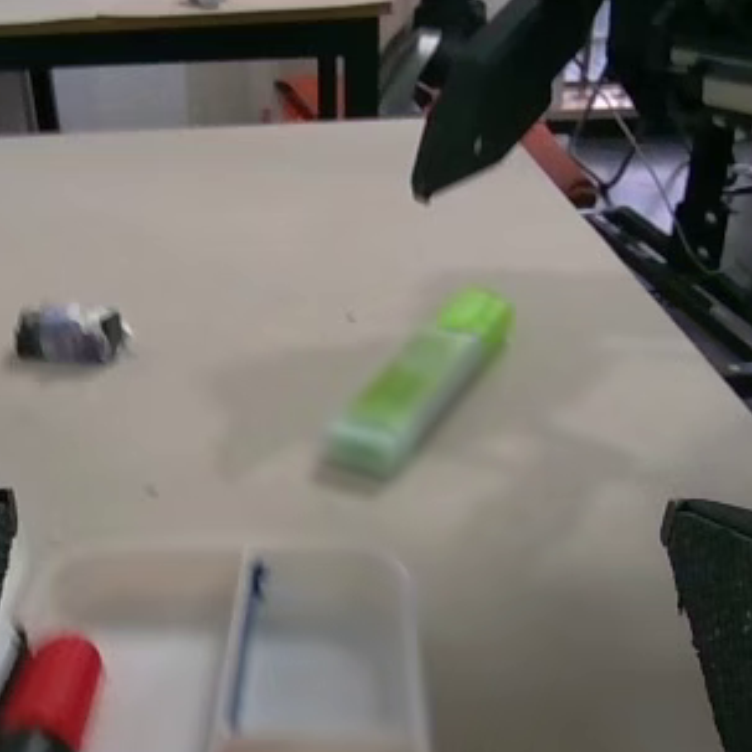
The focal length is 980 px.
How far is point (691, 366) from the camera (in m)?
0.345
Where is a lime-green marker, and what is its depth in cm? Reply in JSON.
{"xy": [380, 430], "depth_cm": 29.2}
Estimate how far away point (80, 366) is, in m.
0.356
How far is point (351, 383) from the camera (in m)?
0.340
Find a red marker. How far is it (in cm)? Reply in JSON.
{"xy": [33, 740], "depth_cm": 18.7}
